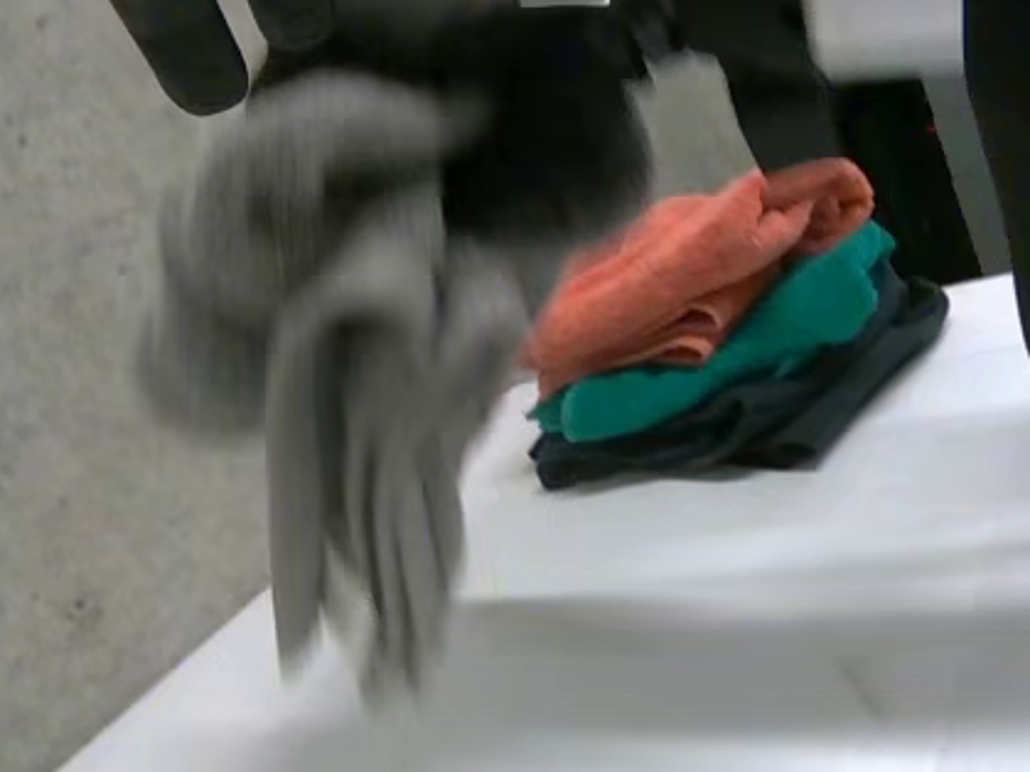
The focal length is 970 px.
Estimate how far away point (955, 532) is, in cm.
43.3
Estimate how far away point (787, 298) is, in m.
0.548
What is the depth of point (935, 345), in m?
0.625
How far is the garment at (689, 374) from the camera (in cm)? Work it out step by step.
Physical size ≈ 20.6 cm
Opposite edges: (571, 439), (870, 275)
Size in pixels = √((870 − 571)² + (439 − 275)²) = 341 px
Depth = focal length × physical size / size in pixels = 970 × 20.6 / 341 = 58.6 cm
